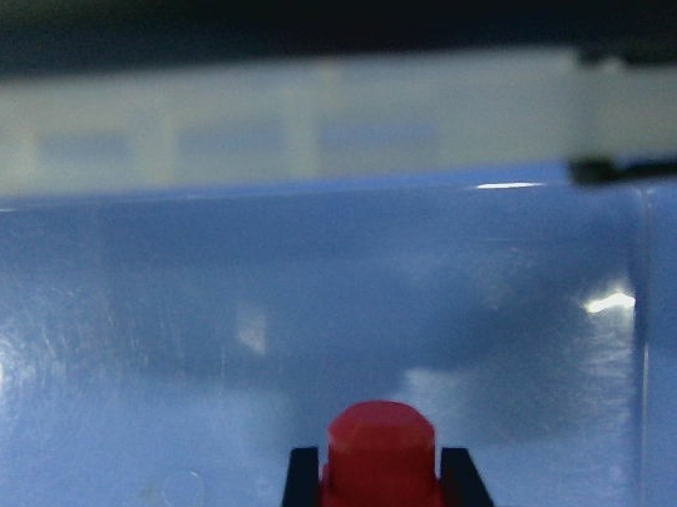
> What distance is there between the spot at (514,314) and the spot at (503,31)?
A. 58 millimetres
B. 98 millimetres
B
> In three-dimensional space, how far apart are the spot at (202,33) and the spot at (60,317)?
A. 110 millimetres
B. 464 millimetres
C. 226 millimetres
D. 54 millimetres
A
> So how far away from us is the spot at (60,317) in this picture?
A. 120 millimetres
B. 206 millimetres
B
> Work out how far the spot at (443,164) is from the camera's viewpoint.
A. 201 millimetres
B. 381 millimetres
A
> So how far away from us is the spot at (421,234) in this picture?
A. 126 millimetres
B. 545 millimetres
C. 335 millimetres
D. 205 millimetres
D
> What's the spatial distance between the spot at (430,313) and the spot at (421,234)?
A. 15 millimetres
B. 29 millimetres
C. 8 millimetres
B
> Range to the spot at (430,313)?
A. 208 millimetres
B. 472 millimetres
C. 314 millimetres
A
